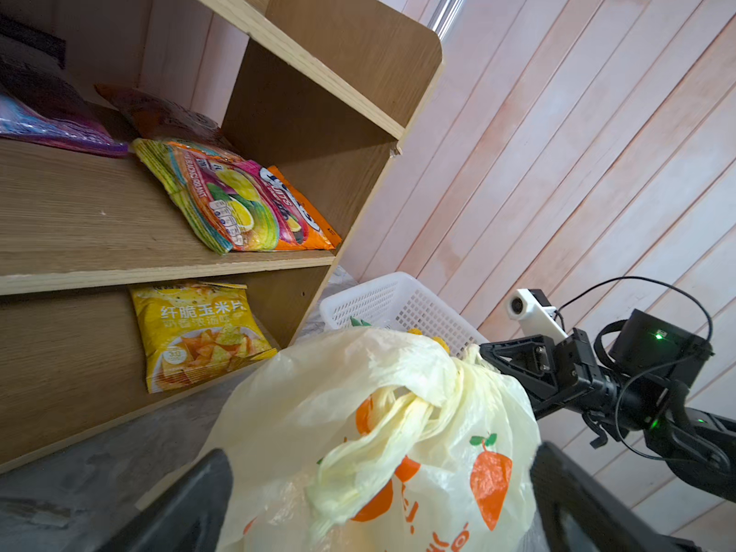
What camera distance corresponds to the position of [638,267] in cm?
56.1

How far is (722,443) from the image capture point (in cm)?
27.3

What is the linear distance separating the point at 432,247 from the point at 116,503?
2.178ft

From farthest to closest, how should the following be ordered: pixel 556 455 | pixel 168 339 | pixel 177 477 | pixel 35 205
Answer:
1. pixel 168 339
2. pixel 177 477
3. pixel 35 205
4. pixel 556 455

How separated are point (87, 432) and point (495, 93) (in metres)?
0.803

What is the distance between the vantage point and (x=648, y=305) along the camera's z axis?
0.558 metres

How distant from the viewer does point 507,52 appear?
0.642 m

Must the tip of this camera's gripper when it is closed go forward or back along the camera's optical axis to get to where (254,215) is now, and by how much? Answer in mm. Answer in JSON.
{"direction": "forward", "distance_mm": 181}

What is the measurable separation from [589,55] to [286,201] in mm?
643

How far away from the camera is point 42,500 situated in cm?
22.3

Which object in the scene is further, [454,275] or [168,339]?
[454,275]

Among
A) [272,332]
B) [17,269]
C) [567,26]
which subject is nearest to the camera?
[17,269]

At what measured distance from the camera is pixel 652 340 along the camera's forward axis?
0.317 meters

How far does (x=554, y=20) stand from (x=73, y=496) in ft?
3.020

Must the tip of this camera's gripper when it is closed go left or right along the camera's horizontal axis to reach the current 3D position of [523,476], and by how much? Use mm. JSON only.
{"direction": "right", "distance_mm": 86}

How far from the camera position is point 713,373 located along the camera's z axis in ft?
1.697

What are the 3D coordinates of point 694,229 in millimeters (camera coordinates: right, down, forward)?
(572, -75, 519)

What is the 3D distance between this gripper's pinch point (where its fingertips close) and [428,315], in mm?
589

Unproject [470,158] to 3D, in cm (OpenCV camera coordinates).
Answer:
(23.2, -24.8, 69.5)

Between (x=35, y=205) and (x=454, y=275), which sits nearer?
(x=35, y=205)

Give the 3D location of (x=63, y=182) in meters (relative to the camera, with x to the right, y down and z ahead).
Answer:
(-0.209, -0.060, 0.223)

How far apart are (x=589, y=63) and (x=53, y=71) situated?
779mm

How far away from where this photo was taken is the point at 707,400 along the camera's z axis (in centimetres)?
52.2

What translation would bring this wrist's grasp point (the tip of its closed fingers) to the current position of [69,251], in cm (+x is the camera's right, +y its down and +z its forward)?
(-17.1, -6.6, 8.9)

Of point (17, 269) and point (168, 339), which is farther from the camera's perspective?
point (168, 339)

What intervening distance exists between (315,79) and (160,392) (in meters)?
0.293

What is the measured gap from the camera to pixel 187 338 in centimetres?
33.7
